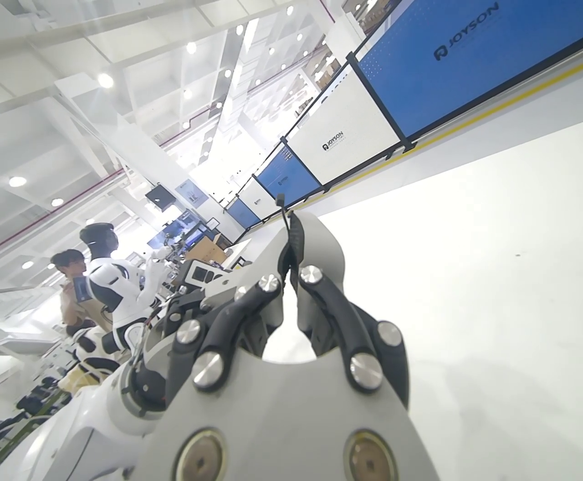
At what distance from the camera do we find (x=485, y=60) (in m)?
1.50

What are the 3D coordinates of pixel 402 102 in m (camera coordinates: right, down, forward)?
(1.016, -1.202, 1.945)

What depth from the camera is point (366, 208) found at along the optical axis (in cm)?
51.5

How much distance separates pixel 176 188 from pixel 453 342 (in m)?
4.79

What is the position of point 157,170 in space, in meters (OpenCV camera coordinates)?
(-2.708, -1.164, 3.999)

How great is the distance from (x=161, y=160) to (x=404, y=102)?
166.37 inches

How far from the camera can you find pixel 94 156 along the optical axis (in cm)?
435.4

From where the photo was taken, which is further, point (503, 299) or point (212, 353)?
point (503, 299)

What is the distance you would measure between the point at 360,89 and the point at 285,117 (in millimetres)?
4862

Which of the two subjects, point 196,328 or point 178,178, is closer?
point 196,328

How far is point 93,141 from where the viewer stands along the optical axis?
4124 mm

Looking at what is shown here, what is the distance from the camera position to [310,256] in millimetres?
101

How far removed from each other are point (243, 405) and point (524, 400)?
7.99 inches

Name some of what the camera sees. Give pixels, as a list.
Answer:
- zip tie [281,198]

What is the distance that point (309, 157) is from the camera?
3021 millimetres

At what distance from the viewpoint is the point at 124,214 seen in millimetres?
5513

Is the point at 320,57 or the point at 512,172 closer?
the point at 512,172

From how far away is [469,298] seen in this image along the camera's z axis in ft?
0.69
